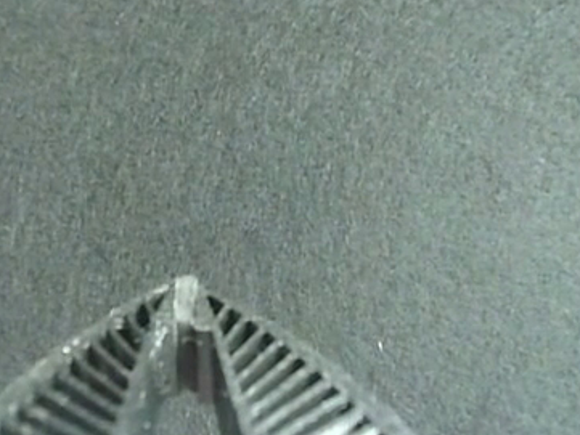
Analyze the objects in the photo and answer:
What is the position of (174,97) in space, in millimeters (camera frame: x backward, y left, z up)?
(-177, 28, 30)

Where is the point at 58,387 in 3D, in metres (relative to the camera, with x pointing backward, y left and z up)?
(-0.093, 0.030, -0.022)

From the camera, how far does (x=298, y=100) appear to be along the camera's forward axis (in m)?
0.179

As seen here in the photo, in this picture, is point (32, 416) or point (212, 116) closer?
point (32, 416)

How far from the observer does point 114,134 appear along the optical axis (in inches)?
6.82

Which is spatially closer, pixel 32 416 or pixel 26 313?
pixel 32 416

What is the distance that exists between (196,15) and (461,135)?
0.240 feet

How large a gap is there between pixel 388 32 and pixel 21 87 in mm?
93

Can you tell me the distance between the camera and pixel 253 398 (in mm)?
97

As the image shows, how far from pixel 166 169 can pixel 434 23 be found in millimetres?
79

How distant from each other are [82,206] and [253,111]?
0.047 meters

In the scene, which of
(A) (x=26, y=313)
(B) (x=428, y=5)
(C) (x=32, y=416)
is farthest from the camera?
(B) (x=428, y=5)

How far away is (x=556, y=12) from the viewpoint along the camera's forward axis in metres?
0.193

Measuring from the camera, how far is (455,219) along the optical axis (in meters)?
0.174

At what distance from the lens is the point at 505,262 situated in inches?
6.76

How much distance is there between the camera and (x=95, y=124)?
6.83 inches

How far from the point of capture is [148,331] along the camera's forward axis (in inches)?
4.45

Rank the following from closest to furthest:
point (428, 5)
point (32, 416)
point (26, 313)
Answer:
point (32, 416) < point (26, 313) < point (428, 5)

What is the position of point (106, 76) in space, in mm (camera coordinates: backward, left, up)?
(-178, 45, 35)

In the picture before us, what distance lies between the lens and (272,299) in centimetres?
16.5

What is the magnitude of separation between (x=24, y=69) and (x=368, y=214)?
0.091 metres

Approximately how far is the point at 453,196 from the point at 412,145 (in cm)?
1.6
